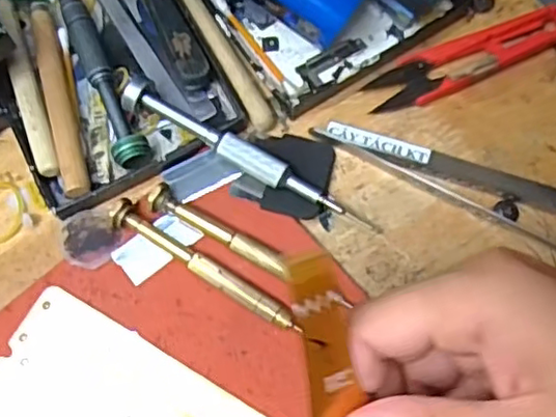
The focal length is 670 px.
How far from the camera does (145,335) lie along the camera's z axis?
284mm

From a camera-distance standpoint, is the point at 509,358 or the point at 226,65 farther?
the point at 226,65

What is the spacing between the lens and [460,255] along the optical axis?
0.295m

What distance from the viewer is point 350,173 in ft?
1.012

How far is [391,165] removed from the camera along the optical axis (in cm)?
30.8

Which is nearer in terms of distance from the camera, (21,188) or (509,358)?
(509,358)

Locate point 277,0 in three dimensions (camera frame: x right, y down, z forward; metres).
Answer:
(0.000, -0.092, 0.300)

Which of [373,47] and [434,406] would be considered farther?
[373,47]

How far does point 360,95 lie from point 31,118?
154 mm

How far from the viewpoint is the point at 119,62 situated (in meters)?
0.327

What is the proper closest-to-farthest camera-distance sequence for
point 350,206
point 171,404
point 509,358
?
point 509,358 → point 171,404 → point 350,206

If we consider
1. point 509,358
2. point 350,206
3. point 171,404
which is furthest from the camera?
point 350,206

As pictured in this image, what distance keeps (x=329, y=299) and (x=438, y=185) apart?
11.9 cm

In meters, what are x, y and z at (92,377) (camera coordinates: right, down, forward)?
(-0.077, 0.070, 0.280)

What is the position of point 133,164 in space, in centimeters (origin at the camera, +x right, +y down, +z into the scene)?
(-6.5, -2.0, 30.4)

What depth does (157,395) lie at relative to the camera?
10.90 inches

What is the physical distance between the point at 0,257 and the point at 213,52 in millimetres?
136

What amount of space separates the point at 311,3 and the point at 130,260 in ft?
0.456

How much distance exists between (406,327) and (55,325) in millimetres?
156

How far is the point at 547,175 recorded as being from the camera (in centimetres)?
30.3

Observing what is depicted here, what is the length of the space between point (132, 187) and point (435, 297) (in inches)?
6.12

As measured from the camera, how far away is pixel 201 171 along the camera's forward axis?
0.312 m

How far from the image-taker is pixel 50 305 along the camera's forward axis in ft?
0.951
